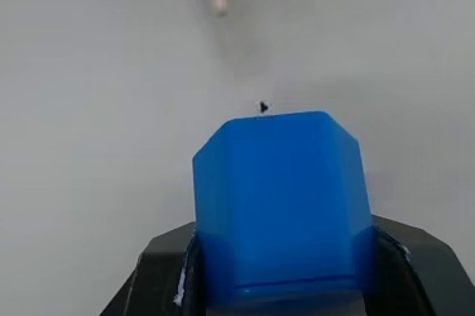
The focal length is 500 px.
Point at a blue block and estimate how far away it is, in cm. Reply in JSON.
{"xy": [282, 212], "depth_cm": 7.8}
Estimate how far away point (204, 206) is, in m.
0.089
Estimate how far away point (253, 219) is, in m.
0.079
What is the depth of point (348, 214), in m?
0.079
